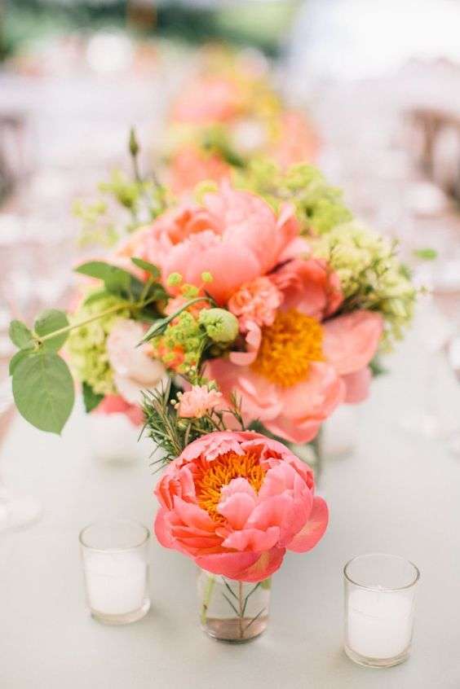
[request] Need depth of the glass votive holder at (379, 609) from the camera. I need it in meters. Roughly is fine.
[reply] 0.95 m.
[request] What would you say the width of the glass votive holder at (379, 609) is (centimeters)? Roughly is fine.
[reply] 5 cm.
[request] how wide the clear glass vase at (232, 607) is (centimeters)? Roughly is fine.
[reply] 5 cm.
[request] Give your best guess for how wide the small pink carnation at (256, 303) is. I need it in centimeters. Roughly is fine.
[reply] 4 cm.
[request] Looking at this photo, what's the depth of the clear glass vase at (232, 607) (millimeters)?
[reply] 997 mm.
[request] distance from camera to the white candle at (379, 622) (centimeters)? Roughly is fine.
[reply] 96 cm.
